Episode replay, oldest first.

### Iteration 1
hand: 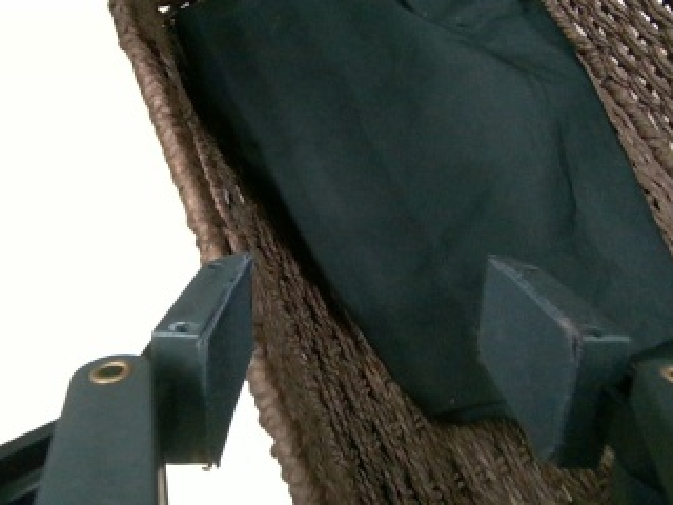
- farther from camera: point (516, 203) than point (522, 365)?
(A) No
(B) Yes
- B
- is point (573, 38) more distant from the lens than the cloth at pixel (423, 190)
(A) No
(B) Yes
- B
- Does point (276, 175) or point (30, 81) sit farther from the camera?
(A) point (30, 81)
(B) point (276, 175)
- A
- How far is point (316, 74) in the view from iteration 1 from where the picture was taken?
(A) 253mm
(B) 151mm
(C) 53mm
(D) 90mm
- A

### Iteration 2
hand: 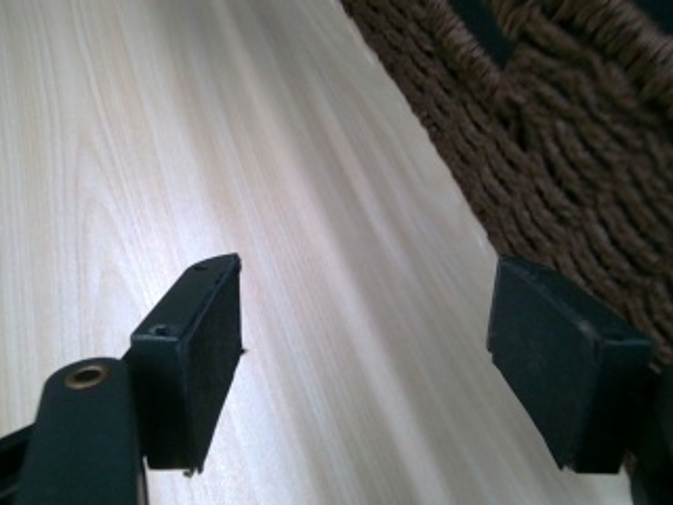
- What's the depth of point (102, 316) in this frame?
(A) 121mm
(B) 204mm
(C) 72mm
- B

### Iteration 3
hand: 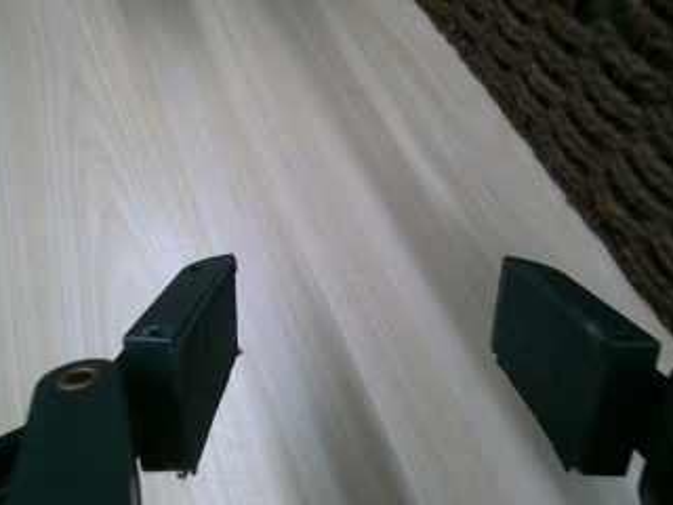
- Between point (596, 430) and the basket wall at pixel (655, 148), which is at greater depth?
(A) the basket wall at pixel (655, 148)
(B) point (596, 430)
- A
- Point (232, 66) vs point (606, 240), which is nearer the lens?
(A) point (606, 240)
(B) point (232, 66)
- A
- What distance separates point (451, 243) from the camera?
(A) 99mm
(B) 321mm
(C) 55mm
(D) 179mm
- D
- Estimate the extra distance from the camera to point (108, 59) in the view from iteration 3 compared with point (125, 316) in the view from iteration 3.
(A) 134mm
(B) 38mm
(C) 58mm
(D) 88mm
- C
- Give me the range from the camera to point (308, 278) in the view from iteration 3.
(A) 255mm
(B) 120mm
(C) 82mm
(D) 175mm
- D
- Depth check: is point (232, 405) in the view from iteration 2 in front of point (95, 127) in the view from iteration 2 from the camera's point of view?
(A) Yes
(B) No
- A
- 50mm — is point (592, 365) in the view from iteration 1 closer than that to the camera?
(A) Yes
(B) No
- B
